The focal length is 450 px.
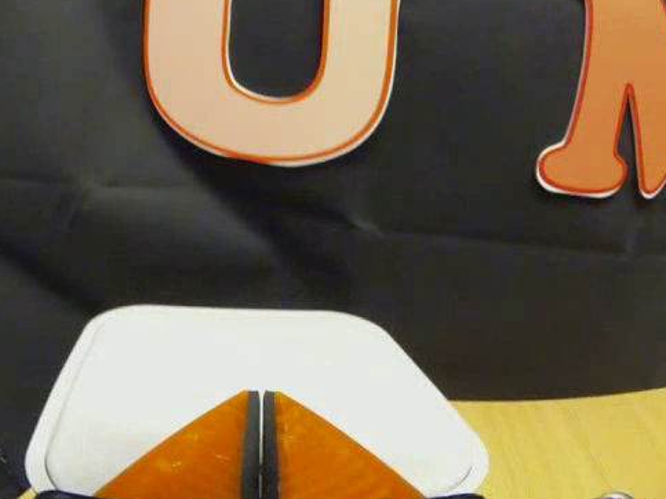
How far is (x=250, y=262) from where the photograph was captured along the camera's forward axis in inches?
21.57

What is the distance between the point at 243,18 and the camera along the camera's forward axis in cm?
41.6

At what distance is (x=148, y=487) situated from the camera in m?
0.093

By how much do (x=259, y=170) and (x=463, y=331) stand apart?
360mm

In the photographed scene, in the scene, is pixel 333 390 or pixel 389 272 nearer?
pixel 333 390

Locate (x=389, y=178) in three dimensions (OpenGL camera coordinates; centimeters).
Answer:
(6.3, 8.7, -47.8)

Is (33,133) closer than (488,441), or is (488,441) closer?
(33,133)

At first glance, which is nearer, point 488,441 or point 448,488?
point 448,488

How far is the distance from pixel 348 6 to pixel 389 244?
30.5cm

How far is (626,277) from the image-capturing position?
0.519 metres

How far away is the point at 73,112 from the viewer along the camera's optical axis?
0.456 meters

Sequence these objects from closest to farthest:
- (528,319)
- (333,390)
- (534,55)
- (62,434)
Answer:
1. (62,434)
2. (333,390)
3. (534,55)
4. (528,319)

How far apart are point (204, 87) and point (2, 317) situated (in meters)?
0.493

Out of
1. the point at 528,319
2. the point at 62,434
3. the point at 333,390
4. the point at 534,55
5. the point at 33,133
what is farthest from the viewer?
the point at 528,319

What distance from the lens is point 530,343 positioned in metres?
0.583

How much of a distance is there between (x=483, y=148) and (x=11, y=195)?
0.593 m

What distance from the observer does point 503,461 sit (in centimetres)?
56.1

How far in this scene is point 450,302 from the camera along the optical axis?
55.0 cm

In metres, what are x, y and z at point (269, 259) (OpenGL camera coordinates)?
(-0.078, -0.015, -0.546)

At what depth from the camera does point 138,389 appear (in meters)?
0.215

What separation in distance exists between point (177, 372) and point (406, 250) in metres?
0.338

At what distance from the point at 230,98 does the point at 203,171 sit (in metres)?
0.106

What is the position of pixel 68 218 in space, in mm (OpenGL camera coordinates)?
(-347, 37, -506)
